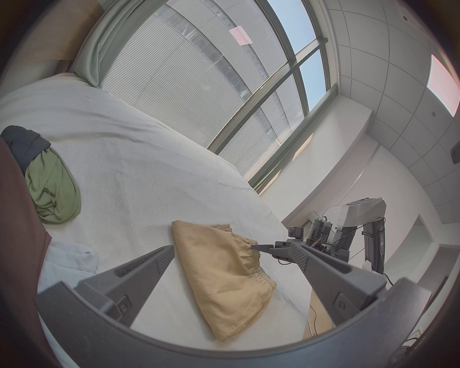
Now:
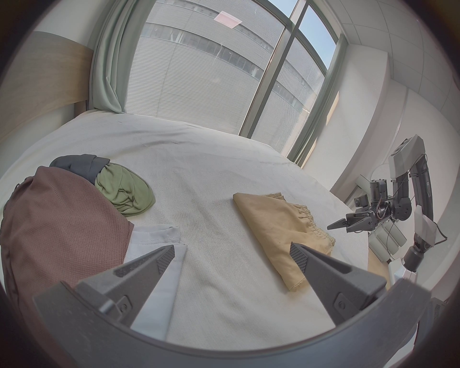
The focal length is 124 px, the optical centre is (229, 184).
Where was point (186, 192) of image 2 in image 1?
[118, 207]
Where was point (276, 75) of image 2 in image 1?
[261, 102]
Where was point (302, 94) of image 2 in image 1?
[279, 126]
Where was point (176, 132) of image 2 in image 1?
[140, 127]
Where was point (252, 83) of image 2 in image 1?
[237, 102]
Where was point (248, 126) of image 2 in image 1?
[219, 142]
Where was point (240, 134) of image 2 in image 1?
[209, 147]
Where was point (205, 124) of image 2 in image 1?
[176, 127]
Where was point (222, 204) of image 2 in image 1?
[156, 231]
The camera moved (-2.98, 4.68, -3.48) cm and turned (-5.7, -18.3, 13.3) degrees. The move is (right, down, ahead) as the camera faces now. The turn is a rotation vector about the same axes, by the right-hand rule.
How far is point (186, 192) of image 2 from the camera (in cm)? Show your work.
Match in image 1: (118, 207)
Lens distortion: too large to triangulate
Depth ≈ 29.3 cm
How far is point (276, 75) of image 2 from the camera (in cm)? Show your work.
Match in image 1: (261, 102)
Lens distortion: too large to triangulate
Depth ≈ 104.8 cm
